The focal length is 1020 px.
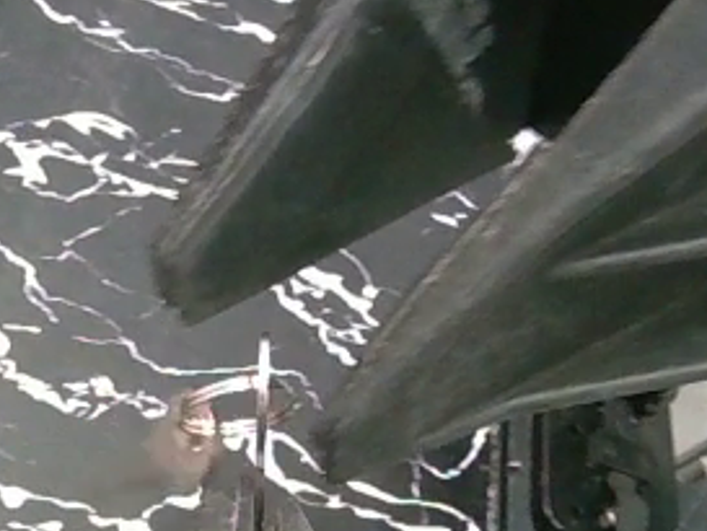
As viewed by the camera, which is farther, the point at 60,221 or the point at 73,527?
the point at 60,221

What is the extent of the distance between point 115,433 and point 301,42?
0.737ft

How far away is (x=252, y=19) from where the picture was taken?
503 millimetres

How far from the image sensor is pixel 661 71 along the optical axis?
4.56 inches

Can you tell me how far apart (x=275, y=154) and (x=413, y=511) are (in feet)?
0.851

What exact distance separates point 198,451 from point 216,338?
1.98 inches

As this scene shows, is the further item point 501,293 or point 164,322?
point 164,322

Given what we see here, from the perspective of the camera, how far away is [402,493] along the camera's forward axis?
0.380 metres

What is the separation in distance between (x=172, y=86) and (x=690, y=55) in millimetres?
358

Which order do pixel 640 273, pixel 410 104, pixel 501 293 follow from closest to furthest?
pixel 501 293, pixel 640 273, pixel 410 104

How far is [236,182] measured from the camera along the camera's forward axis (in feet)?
0.466

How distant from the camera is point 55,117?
0.407 meters

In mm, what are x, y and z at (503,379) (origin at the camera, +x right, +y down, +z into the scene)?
(19, 15, 133)

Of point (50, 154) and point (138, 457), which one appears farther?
point (50, 154)

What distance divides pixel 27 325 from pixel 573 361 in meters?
0.250

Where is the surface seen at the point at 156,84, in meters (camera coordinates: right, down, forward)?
(-0.086, -0.077, 0.446)

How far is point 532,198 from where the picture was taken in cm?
11.9

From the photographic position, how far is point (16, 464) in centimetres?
31.3

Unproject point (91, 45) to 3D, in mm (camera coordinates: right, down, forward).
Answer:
(-113, -94, 441)

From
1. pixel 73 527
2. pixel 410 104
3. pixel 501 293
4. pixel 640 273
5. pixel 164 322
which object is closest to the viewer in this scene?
pixel 501 293

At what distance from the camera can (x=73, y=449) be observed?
326mm

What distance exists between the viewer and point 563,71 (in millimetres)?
179
